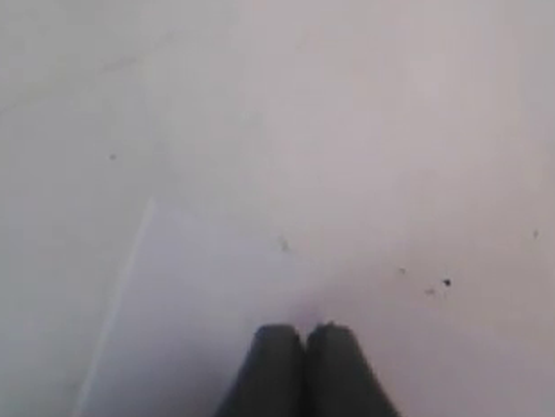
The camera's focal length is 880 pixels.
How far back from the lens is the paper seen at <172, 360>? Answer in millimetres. 119 mm.
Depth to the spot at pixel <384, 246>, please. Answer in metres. 0.143 m.
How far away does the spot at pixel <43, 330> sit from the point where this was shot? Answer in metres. 0.109 m.
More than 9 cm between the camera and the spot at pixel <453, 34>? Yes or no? Yes.
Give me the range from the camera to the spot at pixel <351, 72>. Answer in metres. 0.142 m.
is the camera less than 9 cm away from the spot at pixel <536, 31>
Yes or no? No.
